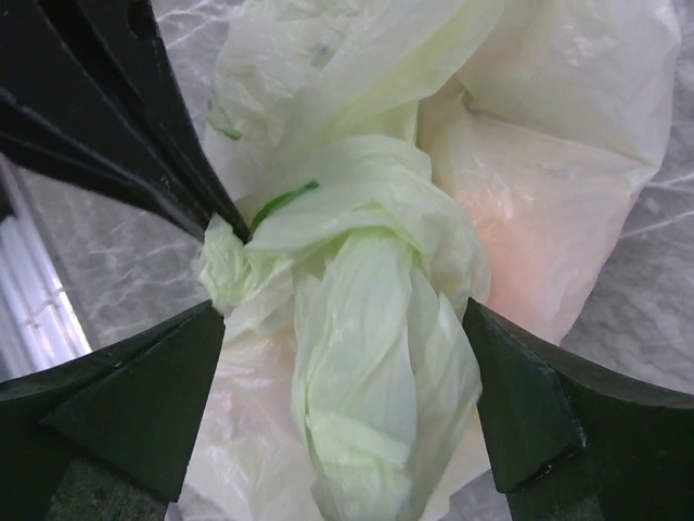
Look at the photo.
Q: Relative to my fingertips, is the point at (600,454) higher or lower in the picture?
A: lower
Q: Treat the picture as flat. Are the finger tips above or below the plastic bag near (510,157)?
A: below
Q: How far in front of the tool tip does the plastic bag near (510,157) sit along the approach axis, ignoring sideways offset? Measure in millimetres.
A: 68
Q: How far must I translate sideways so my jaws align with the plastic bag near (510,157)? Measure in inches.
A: right by 2.8
